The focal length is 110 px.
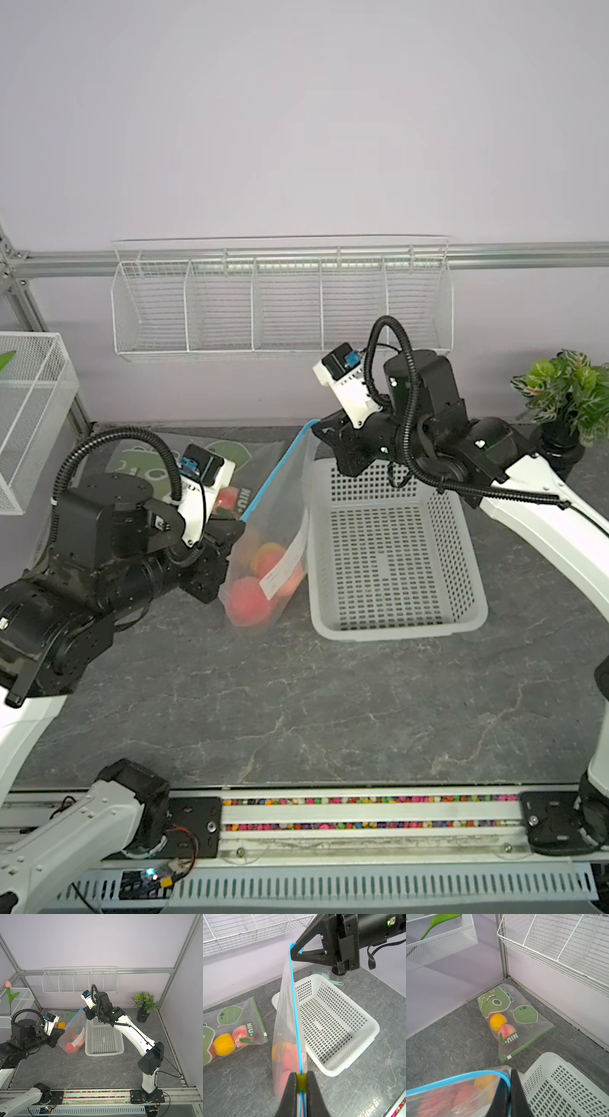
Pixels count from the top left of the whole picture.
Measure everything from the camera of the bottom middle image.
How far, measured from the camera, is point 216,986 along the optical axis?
53.3 cm

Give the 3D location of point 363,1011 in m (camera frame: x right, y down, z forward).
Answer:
(0.219, -0.013, 0.439)

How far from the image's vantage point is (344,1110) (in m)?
0.37

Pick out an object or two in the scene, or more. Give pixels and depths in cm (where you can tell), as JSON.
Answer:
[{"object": "blue zipper", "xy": [295, 1012]}, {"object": "bag", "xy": [286, 1023]}, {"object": "basket", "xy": [375, 1026], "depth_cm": 40.9}]

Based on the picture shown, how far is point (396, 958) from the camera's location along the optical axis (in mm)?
613

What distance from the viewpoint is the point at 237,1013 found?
0.48m

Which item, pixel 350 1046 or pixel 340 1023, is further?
pixel 340 1023

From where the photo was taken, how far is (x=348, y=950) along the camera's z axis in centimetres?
14.0

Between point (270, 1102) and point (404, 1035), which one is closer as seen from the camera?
point (270, 1102)

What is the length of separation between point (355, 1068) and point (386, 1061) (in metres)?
0.13

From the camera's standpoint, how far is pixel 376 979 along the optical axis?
0.70m

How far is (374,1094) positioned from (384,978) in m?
0.59

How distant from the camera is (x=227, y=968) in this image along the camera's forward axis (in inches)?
20.10

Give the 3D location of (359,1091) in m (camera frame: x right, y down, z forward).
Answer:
(0.182, 0.240, 0.398)

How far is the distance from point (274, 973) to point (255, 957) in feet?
0.46

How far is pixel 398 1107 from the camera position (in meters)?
0.39

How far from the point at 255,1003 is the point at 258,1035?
0.509 ft

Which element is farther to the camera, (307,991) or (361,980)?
(361,980)
